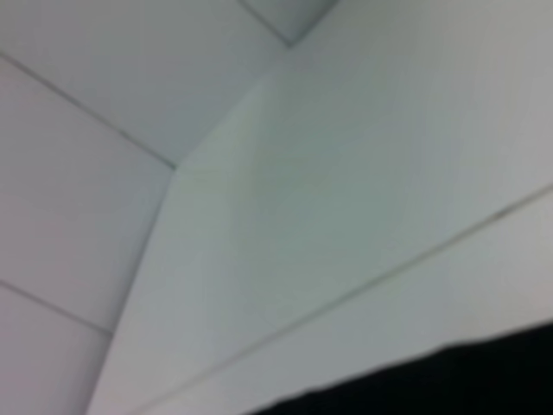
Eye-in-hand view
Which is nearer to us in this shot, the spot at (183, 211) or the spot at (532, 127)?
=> Pretty sure it's the spot at (532, 127).
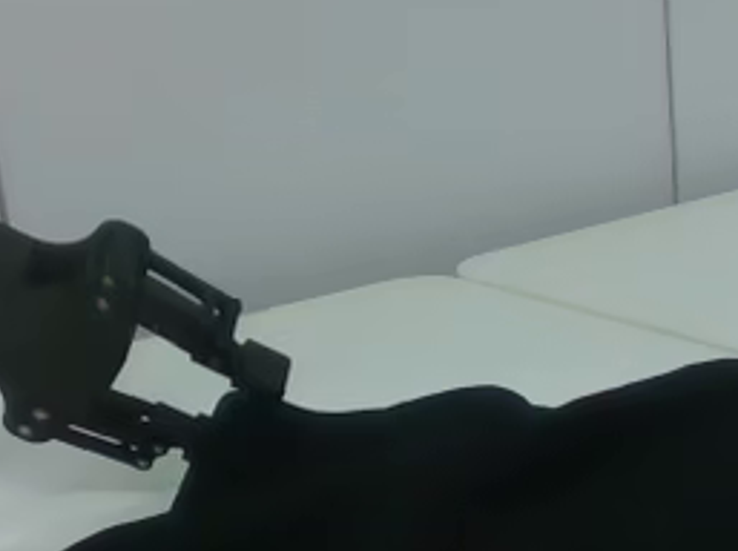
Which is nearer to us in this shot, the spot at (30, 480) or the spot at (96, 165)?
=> Pretty sure it's the spot at (30, 480).
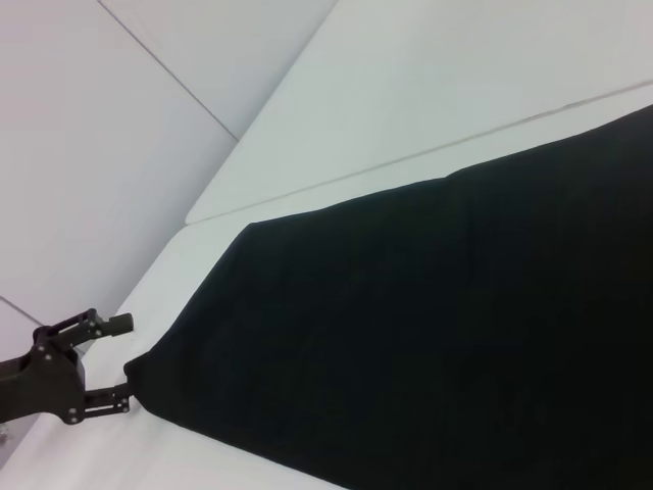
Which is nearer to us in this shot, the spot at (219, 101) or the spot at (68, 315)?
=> Pretty sure it's the spot at (68, 315).
